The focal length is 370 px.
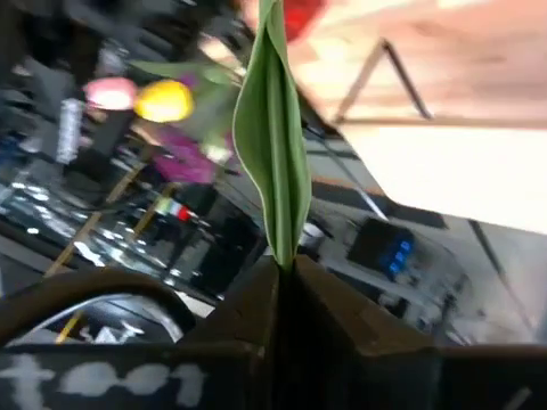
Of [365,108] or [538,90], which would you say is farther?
[365,108]

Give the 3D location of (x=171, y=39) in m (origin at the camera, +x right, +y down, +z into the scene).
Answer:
(-0.160, -0.260, 0.570)

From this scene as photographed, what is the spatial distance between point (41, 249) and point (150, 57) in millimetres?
4217

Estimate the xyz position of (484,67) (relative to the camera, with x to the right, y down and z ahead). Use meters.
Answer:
(0.263, -0.171, 0.473)

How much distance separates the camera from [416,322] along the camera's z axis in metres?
3.376

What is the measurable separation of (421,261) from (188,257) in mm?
2989

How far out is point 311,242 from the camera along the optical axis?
4648mm

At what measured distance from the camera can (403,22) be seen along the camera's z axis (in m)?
0.475

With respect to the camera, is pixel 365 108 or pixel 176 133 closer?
pixel 176 133

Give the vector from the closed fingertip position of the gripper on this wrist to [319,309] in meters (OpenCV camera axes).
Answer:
(0.005, 0.001, -0.035)

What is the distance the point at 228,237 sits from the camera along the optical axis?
213.08 inches

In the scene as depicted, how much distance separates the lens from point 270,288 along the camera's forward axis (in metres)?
0.081

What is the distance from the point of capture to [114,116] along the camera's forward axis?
54.4cm

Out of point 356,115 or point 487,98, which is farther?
point 356,115

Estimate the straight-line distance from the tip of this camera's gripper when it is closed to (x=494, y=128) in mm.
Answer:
319

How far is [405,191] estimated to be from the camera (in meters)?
0.550

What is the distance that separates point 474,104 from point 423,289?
3.227m

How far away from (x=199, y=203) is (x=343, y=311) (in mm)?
5105

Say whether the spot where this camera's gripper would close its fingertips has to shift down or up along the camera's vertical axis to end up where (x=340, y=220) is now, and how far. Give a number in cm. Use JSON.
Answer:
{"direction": "down", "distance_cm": 15.5}

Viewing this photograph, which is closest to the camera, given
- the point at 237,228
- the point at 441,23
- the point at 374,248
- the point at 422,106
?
the point at 441,23

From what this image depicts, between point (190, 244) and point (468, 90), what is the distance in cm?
481.7

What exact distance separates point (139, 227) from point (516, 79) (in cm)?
462.5

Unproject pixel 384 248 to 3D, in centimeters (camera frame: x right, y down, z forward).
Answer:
(103.8, 41.4, 352.2)

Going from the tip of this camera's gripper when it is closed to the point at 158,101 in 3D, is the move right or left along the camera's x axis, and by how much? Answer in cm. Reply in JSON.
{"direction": "left", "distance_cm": 10.9}

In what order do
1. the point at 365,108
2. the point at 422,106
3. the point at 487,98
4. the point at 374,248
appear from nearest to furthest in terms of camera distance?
1. the point at 487,98
2. the point at 422,106
3. the point at 365,108
4. the point at 374,248

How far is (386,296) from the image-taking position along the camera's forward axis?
11.814 ft

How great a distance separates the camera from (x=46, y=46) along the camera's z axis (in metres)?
0.349
